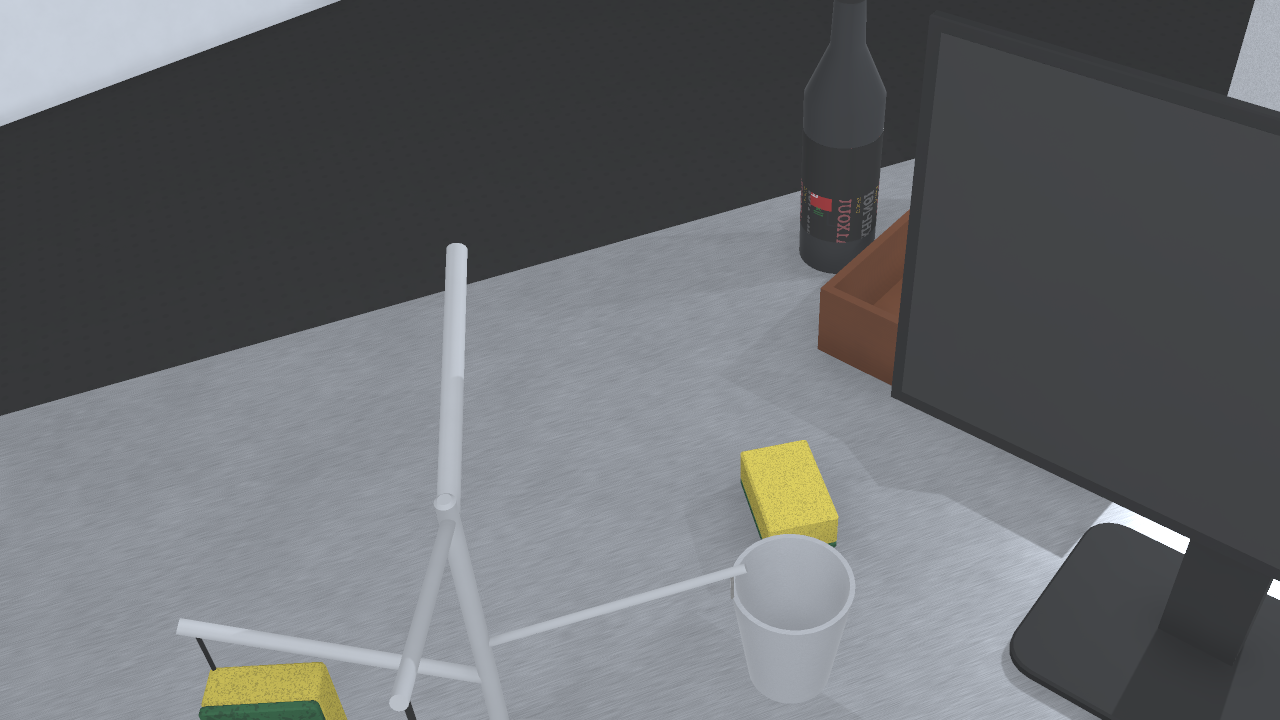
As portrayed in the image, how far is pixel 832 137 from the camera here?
1.18m

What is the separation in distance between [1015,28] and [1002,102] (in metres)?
2.63

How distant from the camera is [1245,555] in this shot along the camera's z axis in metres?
0.84

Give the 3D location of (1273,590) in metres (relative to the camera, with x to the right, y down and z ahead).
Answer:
(0.486, 0.177, 0.981)

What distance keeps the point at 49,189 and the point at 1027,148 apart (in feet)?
8.85

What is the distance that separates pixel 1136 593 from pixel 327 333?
0.78 meters

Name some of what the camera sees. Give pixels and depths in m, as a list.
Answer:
- cup (792, 600): 0.790 m

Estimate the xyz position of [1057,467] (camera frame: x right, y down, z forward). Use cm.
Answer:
(29.7, 7.7, 91.0)

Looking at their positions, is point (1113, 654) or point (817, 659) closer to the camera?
point (817, 659)

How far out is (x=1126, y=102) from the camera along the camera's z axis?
713mm

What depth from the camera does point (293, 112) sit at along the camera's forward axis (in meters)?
3.12

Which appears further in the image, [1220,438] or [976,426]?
[976,426]

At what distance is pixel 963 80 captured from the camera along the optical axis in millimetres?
775

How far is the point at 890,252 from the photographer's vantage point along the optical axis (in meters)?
1.23

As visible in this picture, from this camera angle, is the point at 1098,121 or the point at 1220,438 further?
the point at 1220,438

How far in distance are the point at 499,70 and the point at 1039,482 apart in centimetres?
238.9

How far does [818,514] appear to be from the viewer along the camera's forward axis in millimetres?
1013

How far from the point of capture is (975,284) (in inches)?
33.93
